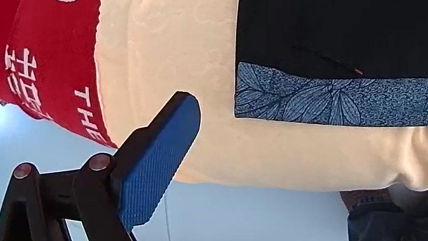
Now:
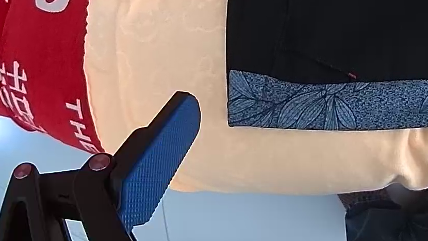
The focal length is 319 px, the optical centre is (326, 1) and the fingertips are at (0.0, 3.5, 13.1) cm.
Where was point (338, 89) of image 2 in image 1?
[344, 84]
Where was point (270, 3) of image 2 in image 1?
out of view
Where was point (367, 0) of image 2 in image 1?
out of view
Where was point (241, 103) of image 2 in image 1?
[248, 95]
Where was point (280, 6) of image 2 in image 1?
[290, 1]
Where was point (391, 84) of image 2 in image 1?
[396, 81]
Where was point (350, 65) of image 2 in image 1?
[356, 62]
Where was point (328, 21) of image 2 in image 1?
[336, 17]
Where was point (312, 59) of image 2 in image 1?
[320, 54]
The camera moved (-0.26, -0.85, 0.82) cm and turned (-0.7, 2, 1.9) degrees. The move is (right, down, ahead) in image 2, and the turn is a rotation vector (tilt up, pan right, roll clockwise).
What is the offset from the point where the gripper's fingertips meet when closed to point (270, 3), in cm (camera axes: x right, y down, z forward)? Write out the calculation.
Same point in image 1: out of view, so can't triangulate
Depth by eye ≈ 38.1 cm
Right of the camera = (x − centre x) × depth / focal length = (270 − 326) × 38.1 / 319 = -6.7 cm
Down from the camera = (y − centre y) × depth / focal length = (3 − 1) × 38.1 / 319 = 0.2 cm
Offset = (right, down, depth) − fingertips = (-6.7, 0.2, 38.1) − (0.0, 3.5, 13.1) = (-6.7, -3.3, 25.0) cm
Is that point where the fingertips would close? no
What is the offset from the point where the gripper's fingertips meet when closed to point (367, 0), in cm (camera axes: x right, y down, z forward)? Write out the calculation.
Same point in image 1: out of view, so can't triangulate
Depth by eye ≈ 38.0 cm
Right of the camera = (x − centre x) × depth / focal length = (367 − 326) × 38.0 / 319 = 4.9 cm
Down from the camera = (y − centre y) × depth / focal length = (0 − 1) × 38.0 / 319 = -0.1 cm
Offset = (right, down, depth) − fingertips = (4.9, -0.1, 38.0) − (0.0, 3.5, 13.1) = (4.9, -3.6, 24.9) cm
Is that point where the fingertips would close? no
